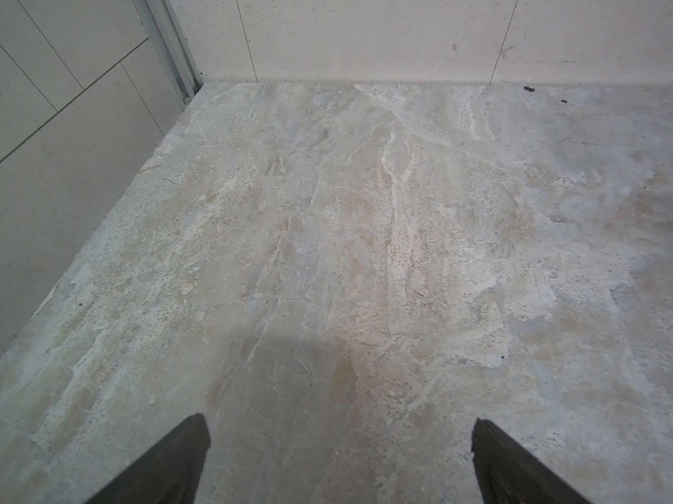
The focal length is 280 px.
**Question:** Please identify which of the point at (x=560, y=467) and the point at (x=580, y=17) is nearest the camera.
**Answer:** The point at (x=560, y=467).

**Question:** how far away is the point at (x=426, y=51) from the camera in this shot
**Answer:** Approx. 33.0 centimeters.

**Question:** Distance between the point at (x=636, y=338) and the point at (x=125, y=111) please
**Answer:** Approx. 48.6 centimeters.

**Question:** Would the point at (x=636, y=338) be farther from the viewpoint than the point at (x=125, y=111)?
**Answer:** No.

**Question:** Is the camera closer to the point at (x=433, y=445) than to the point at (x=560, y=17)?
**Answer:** Yes.

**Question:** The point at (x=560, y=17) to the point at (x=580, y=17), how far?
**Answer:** Approx. 1.9 centimeters.

